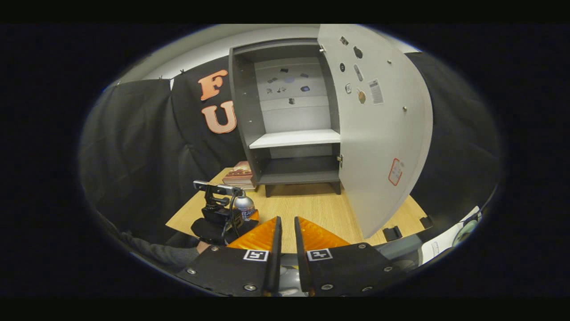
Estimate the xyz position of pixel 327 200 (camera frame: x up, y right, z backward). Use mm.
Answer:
(-162, 209, -625)

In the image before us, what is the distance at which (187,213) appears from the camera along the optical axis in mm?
595

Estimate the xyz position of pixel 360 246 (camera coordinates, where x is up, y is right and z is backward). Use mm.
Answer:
(-59, 51, -65)

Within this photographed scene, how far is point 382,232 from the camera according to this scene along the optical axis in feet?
1.146

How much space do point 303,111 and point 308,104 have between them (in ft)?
0.208

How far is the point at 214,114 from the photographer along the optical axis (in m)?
0.853

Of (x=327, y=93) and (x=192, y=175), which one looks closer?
(x=327, y=93)

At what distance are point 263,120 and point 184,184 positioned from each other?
3.444ft

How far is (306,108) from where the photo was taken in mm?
739

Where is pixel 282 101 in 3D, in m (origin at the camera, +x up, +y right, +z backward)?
(0.486, -0.017, -0.723)

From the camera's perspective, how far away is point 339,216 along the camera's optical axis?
0.517 metres

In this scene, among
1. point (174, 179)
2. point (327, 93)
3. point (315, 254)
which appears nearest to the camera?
point (315, 254)

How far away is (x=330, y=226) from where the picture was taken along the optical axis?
1.557ft

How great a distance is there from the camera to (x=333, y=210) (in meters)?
0.558

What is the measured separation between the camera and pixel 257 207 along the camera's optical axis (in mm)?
648

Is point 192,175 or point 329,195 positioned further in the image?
point 192,175

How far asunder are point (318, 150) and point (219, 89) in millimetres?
920

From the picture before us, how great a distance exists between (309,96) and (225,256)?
0.875m

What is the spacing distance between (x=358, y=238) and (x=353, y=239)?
0.022m

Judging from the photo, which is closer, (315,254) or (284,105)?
(315,254)

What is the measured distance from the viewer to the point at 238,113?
462mm

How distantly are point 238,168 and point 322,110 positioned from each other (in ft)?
2.276

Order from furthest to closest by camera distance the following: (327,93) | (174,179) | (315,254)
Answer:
(174,179) → (327,93) → (315,254)
